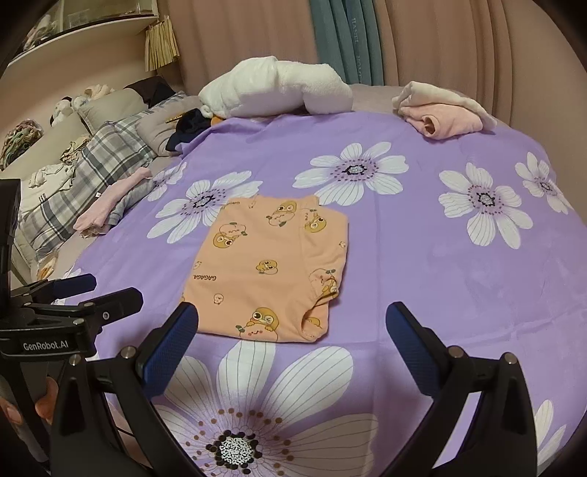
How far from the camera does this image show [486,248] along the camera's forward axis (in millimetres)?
241

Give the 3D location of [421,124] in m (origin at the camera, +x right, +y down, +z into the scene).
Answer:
(0.326, -0.295, 0.457)

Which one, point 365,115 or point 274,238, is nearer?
point 274,238

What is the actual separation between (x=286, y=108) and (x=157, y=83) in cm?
124.4

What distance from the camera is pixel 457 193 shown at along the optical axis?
1.109 feet

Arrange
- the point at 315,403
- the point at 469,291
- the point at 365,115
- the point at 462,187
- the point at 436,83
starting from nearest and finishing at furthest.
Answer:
the point at 315,403 → the point at 469,291 → the point at 462,187 → the point at 365,115 → the point at 436,83

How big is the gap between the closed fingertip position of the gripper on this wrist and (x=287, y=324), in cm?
9.3

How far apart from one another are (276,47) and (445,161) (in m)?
1.254

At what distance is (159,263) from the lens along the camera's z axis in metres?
0.333

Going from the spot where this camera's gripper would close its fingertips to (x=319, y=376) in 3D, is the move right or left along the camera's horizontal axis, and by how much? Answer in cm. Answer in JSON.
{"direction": "right", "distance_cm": 2.2}

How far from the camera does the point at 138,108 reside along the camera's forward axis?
36.33 inches

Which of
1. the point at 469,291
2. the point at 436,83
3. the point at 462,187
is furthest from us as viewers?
the point at 436,83

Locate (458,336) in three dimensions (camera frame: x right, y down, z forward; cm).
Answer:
(17.1, 10.1, 17.3)

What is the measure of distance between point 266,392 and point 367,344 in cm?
10.7

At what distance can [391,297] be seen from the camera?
22.8cm

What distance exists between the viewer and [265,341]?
214 millimetres

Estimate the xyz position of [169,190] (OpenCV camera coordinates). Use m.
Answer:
(-0.349, -0.136, 0.549)

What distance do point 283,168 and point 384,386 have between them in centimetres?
47.0

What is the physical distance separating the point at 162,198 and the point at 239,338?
1.554 ft

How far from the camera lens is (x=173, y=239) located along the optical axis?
377 millimetres

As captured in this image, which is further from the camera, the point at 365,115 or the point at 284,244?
the point at 365,115

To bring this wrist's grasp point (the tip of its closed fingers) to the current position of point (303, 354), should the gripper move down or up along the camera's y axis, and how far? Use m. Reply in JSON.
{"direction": "down", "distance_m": 0.075}

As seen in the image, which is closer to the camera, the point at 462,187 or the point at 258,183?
the point at 462,187

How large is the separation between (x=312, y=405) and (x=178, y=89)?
1972 millimetres

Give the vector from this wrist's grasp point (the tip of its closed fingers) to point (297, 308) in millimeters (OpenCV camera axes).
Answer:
(2, 30, 84)

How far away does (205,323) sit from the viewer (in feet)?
0.729

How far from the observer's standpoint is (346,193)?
39.4cm
